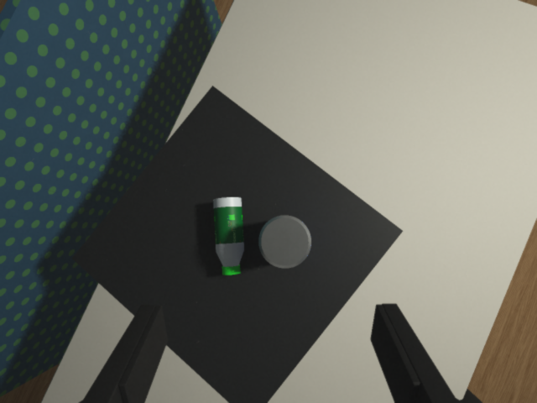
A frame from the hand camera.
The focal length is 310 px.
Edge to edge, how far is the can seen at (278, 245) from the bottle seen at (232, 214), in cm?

3

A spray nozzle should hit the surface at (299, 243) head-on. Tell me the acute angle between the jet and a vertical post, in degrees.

0

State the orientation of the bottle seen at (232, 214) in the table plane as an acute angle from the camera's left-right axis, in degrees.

86

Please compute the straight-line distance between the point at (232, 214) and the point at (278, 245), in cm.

11

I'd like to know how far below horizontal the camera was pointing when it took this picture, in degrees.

83

